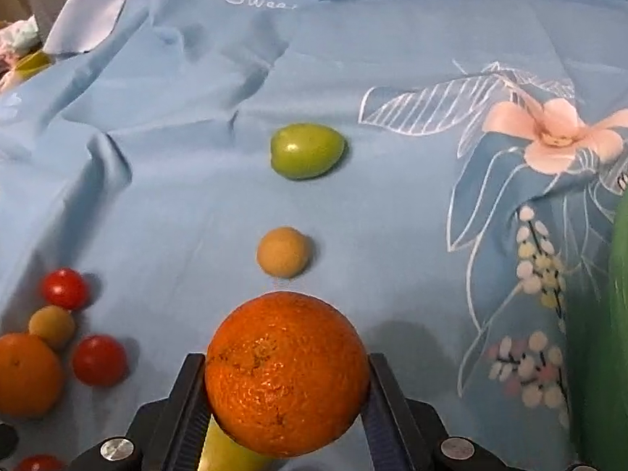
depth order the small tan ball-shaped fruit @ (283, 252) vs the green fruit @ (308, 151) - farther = the green fruit
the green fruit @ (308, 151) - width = 4.6 centimetres
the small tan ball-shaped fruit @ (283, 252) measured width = 2.7 centimetres
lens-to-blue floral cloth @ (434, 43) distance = 33.9 centimetres
